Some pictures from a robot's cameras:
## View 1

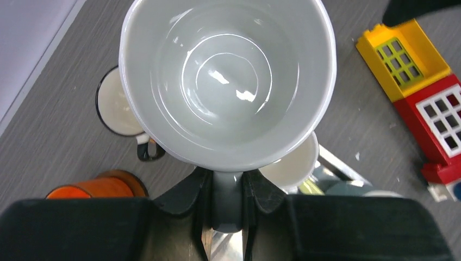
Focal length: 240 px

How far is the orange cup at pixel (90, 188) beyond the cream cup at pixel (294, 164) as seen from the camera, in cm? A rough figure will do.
4 centimetres.

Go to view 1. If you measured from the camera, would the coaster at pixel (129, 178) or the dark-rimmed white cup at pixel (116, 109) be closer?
The dark-rimmed white cup.

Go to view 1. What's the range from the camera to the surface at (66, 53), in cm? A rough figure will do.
40 centimetres.

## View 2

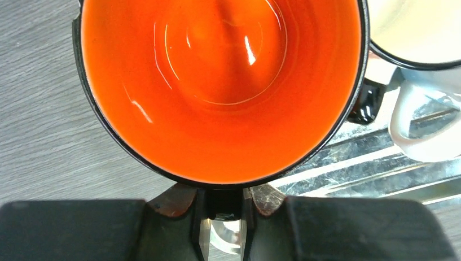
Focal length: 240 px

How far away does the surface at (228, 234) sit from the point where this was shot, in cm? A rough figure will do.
25 centimetres.

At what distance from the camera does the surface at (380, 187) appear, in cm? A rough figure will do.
23 centimetres.

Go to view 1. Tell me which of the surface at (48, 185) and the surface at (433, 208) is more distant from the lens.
The surface at (48, 185).

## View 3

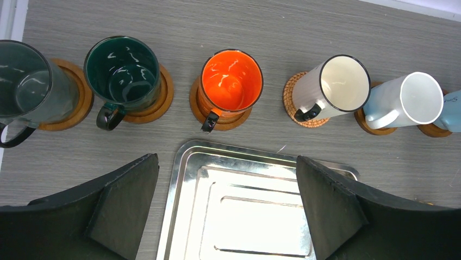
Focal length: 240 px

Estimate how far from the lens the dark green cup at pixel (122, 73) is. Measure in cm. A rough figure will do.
35 centimetres.

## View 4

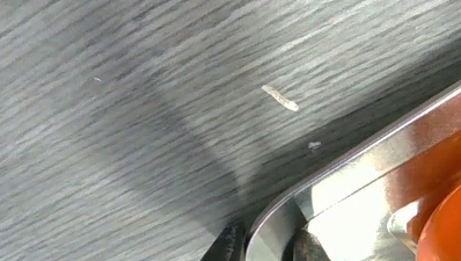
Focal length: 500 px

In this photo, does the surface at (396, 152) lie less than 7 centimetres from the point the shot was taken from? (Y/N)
N.

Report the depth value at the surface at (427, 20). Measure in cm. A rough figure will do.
11 centimetres.

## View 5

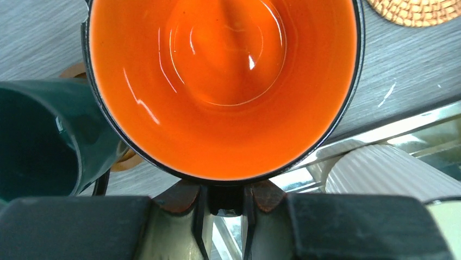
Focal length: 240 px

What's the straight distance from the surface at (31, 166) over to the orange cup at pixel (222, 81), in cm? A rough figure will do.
16 centimetres.

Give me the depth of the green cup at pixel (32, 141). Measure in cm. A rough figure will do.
18 centimetres.

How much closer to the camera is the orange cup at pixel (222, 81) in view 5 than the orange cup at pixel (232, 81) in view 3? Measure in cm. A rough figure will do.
24 centimetres.

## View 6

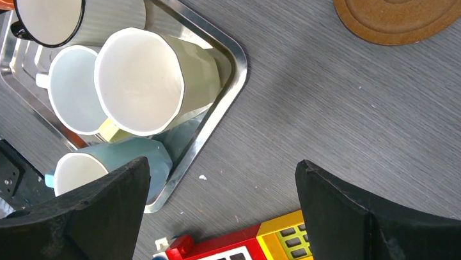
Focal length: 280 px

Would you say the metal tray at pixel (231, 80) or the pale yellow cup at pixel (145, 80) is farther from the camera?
The metal tray.

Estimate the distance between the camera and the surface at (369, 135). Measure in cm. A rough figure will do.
27 centimetres.

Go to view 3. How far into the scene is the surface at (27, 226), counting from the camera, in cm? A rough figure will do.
5 centimetres.

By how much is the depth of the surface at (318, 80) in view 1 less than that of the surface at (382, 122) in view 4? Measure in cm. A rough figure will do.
2 centimetres.

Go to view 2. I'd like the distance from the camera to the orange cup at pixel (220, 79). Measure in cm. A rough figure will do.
15 centimetres.

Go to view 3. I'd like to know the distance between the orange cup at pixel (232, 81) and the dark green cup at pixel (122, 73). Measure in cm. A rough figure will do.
17 centimetres.

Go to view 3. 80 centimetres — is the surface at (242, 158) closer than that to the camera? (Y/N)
Y.

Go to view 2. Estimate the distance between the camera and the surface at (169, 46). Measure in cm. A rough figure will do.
14 centimetres.

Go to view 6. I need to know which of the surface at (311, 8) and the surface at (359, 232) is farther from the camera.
The surface at (311, 8).

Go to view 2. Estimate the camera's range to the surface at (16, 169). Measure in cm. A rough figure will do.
23 centimetres.

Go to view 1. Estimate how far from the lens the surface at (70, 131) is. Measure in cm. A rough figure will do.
40 centimetres.

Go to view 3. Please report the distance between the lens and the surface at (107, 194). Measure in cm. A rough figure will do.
9 centimetres.

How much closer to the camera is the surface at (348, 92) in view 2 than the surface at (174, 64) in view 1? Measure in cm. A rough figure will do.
3 centimetres.

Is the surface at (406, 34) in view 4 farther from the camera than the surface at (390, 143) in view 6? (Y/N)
N.

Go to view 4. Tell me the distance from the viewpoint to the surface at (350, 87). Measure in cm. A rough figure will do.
12 centimetres.

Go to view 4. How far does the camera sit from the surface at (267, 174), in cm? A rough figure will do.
13 centimetres.

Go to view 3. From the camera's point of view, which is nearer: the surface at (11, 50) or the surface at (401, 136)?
The surface at (11, 50).

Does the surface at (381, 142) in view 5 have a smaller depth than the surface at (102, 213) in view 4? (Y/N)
N.

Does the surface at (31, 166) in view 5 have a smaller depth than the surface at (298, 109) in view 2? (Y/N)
N.

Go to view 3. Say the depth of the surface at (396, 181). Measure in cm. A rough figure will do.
47 centimetres.

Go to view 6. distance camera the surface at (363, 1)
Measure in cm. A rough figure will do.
24 centimetres.

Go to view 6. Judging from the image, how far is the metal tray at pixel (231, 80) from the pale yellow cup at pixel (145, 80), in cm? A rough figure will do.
9 centimetres.

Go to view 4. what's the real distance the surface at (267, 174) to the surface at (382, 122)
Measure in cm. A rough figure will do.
3 centimetres.

